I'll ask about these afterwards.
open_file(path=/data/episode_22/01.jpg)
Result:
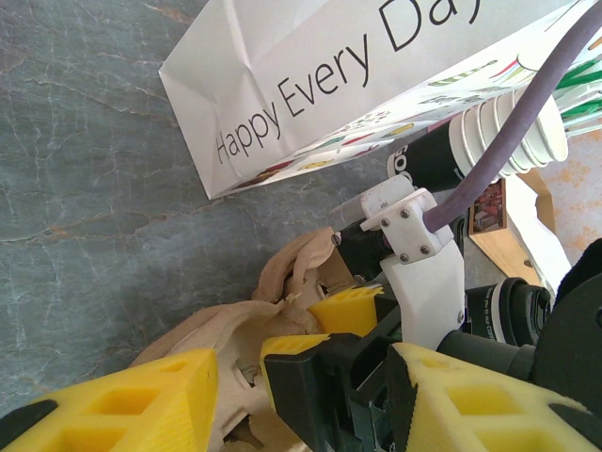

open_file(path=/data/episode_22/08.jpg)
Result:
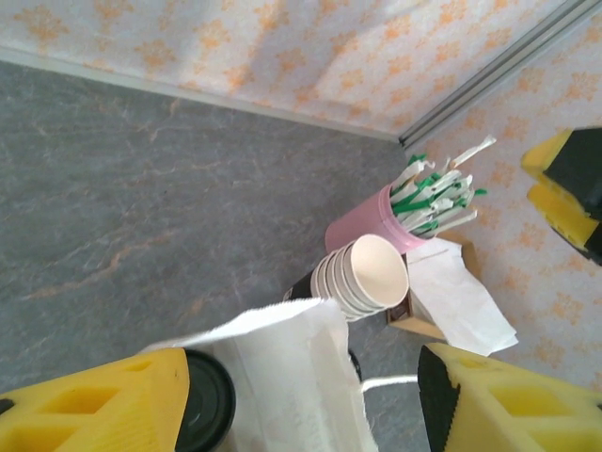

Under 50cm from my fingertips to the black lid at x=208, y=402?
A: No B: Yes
B
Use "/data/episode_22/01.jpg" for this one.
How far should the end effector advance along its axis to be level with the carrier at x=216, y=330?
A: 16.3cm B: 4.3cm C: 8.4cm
C
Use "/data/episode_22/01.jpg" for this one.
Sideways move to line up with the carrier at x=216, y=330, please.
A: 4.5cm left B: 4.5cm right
A
